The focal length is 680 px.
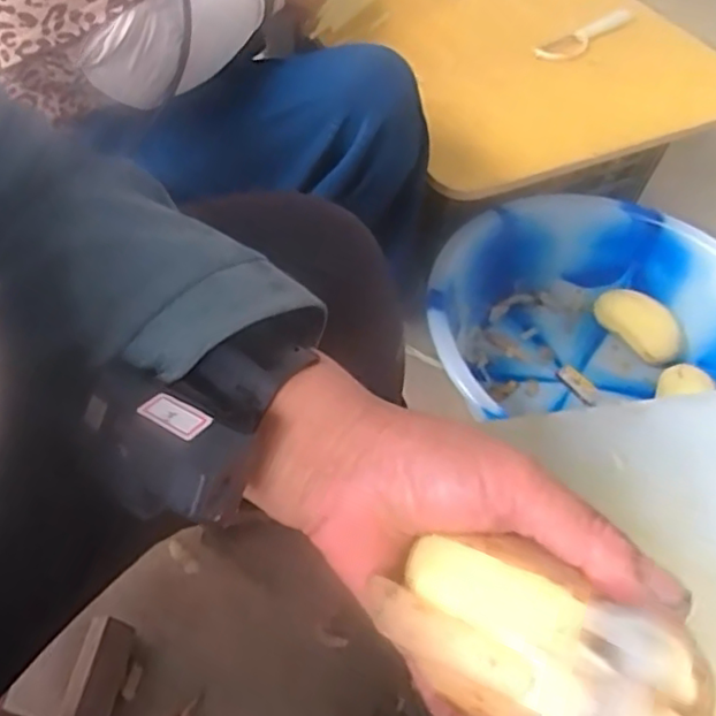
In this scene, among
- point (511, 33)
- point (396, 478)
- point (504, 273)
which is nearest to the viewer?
point (396, 478)

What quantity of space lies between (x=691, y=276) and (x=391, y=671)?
22.39 inches

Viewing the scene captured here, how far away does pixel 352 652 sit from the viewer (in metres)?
0.699

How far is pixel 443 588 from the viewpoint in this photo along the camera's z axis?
256mm

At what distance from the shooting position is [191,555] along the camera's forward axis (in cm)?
72.4

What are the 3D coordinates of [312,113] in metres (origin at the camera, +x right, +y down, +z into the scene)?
(-0.037, -0.197, 0.524)

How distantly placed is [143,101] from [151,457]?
13.70 inches

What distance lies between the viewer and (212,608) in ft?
2.304

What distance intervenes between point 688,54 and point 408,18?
312mm

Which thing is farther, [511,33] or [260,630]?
[511,33]

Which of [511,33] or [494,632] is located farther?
[511,33]

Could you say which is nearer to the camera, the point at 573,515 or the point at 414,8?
the point at 573,515

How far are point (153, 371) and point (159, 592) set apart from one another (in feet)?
1.650

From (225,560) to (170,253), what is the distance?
515mm

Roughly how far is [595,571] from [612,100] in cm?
63.8

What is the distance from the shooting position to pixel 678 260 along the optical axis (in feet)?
2.944

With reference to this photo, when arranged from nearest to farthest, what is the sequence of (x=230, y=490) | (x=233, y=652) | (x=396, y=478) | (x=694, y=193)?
(x=230, y=490) < (x=396, y=478) < (x=233, y=652) < (x=694, y=193)

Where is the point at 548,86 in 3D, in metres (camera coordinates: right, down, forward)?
(0.210, -0.308, 0.774)

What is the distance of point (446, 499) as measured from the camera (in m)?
0.257

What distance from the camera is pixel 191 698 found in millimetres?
667

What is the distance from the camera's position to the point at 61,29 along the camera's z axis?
15.94 inches

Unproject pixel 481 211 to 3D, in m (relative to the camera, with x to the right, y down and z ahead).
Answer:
(0.143, -0.182, 0.840)

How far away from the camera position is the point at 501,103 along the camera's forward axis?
75.6 cm
